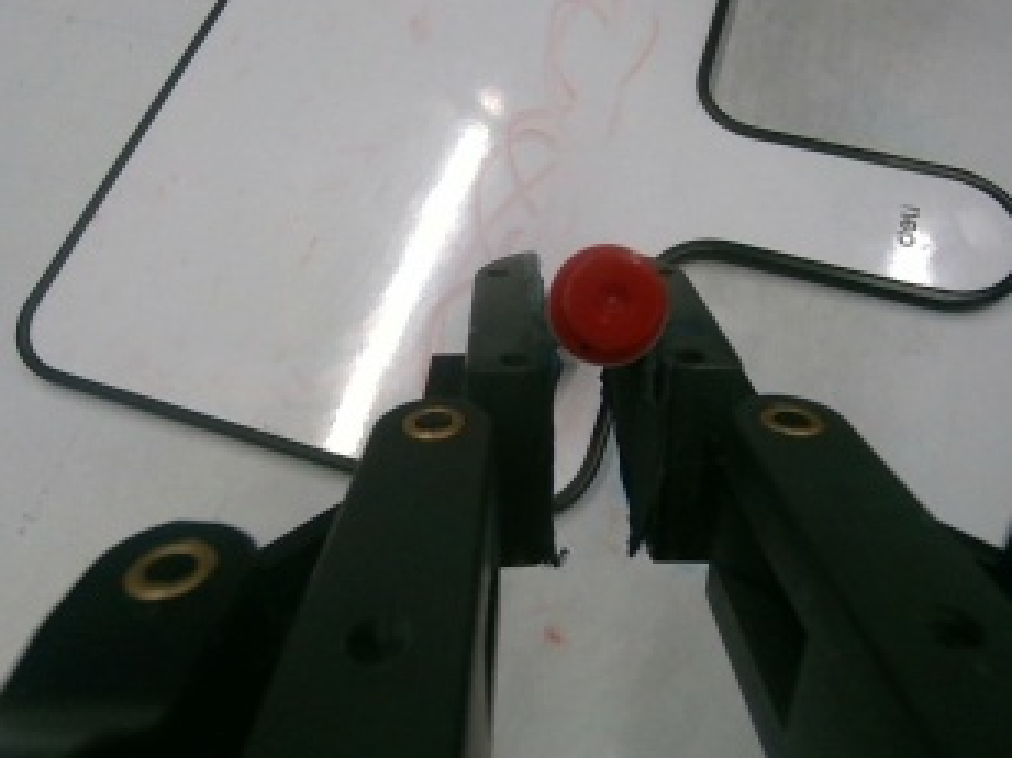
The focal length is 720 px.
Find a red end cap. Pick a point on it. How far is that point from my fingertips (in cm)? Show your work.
Where the fingertips would meet: at (569, 332), depth ≈ 10.8 cm
Red end cap: at (608, 301), depth ≈ 8.5 cm
Ahead = object depth − fingertip depth = 8.5 − 10.8 = -2.3 cm
Right of the fingertips ≈ 0.4 cm
Down from the fingertips ≈ -0.3 cm
Total distance = √(ahead² + right² + down²) = √((-2.3)² + 0.4² + (-0.3)²) = 2.4 cm
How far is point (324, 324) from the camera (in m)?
0.19
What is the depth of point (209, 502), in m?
0.17
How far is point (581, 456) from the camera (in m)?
0.17
